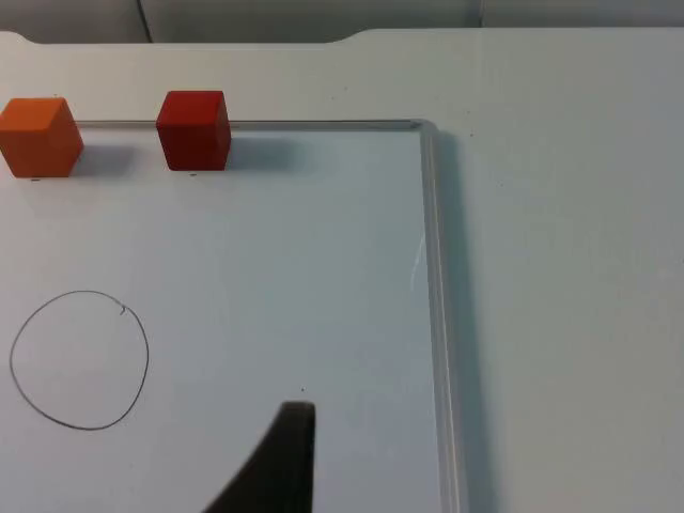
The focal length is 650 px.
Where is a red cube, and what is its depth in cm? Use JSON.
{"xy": [193, 128], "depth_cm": 54.7}
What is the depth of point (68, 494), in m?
0.39
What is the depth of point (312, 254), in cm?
51.2
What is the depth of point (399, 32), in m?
0.74
